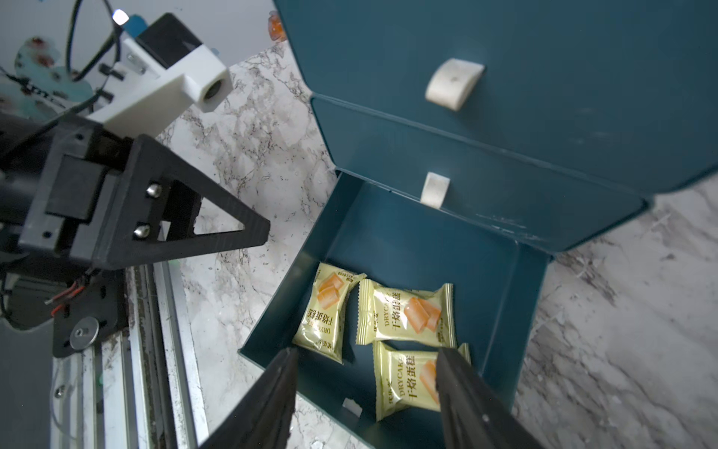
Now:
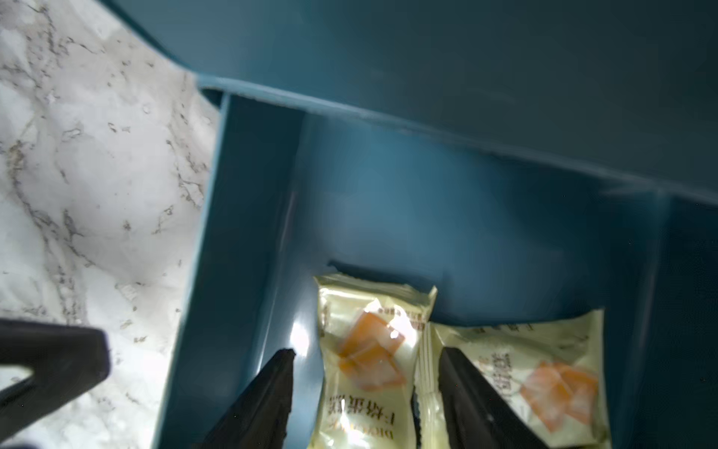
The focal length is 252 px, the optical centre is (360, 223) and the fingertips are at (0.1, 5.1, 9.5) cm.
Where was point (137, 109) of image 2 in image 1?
[293, 173]
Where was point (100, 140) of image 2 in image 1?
[275, 182]
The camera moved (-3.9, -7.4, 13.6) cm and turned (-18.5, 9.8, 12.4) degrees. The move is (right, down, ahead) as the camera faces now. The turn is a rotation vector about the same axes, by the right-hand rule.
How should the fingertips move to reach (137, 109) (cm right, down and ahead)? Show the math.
Same point in image 1: (293, 173)
Lens distortion: small
Without the rotation = (293, 173) rotated by (18.5, -9.8, -12.4) degrees = (211, 97)
Disparity in x = 211 - 137 = 74 px
Pixels from centre = 211 - 360 = -149 px
Depth = (focal length · move right - pixels from centre · move ahead) / disparity = (252 · (-3.9) - (-149) · 13.6) / 74 = (-982.8 - (-2026.4)) / 74 = 1043.6 / 74 = 14.1 cm
Right of the camera ≈ -12.5 cm
Down from the camera ≈ -6.0 cm
From the fingertips = (right, down, depth) - fingertips = (-12.5, -6.0, 14.1) - (0.1, 5.1, 9.5) = (-12.6, -11.1, 4.6) cm
Between the fingers? no
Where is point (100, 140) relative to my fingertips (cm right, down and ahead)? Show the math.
Same point in image 1: (275, 182)
Lens distortion: small
Without the rotation = (275, 182) rotated by (18.5, -9.8, -12.4) degrees = (193, 113)
Disparity in x = 193 - 100 = 93 px
Pixels from centre = 193 - 360 = -167 px
Depth = (focal length · move right - pixels from centre · move ahead) / disparity = (252 · (-3.9) - (-167) · 13.6) / 93 = (-982.8 - (-2271.2)) / 93 = 1288.4 / 93 = 13.9 cm
Right of the camera ≈ -14.4 cm
Down from the camera ≈ -4.3 cm
From the fingertips = (right, down, depth) - fingertips = (-14.4, -4.3, 13.9) - (0.1, 5.1, 9.5) = (-14.5, -9.4, 4.4) cm
Between the fingers? no
